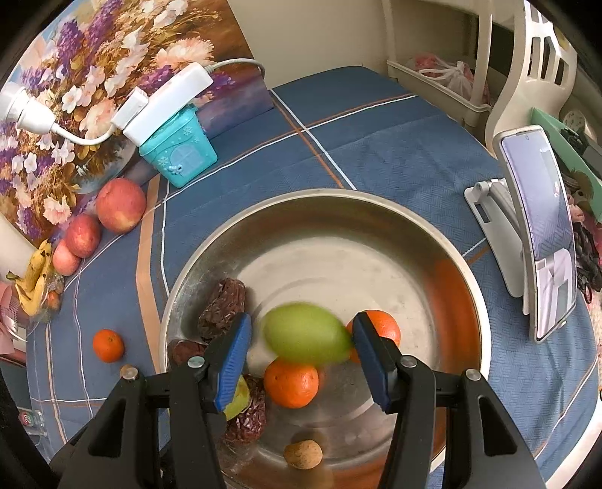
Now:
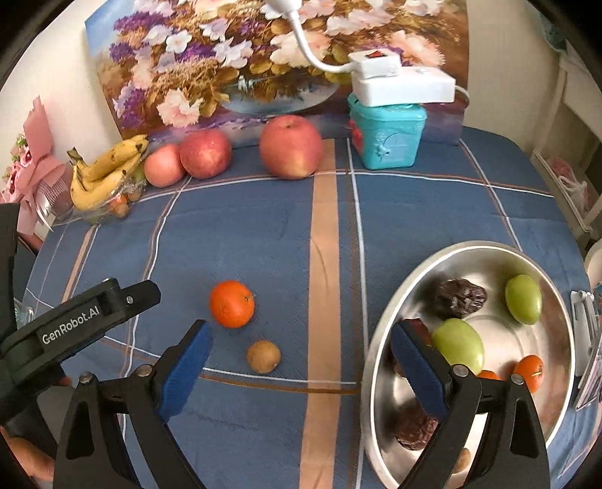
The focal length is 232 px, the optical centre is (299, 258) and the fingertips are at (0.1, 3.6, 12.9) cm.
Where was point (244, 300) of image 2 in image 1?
[109, 341]
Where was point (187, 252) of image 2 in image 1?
[90, 320]
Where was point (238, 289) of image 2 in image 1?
[103, 335]
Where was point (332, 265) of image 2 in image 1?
[149, 293]
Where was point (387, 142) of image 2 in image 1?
[173, 160]
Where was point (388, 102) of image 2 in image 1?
[153, 131]
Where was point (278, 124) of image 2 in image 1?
[102, 195]
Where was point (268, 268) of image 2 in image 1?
[123, 311]
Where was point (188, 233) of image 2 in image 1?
[87, 305]
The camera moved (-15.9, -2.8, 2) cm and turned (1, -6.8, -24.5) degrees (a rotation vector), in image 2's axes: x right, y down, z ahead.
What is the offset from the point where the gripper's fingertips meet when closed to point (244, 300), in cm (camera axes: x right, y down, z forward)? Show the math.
Match in image 1: (109, 341)
Lens distortion: too large to triangulate
Depth by eye ≈ 17.1 cm
Right of the camera ≈ -4.2 cm
Down from the camera ≈ 3.2 cm
Offset = (right, down, depth) - fingertips = (-4.2, 3.2, 17.1) - (0.1, 3.6, 12.9) = (-4.3, -0.4, 4.2) cm
Between the fingers? no
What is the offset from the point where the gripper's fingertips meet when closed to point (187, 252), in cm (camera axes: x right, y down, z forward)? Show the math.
Match in image 1: (90, 320)
Lens distortion: too large to triangulate
Depth by eye ≈ 23.3 cm
Right of the camera ≈ -12.4 cm
Down from the camera ≈ -0.6 cm
Offset = (right, down, depth) - fingertips = (-12.4, -0.6, 23.3) - (0.1, 3.6, 12.9) = (-12.5, -4.2, 10.4) cm
Between the fingers? no
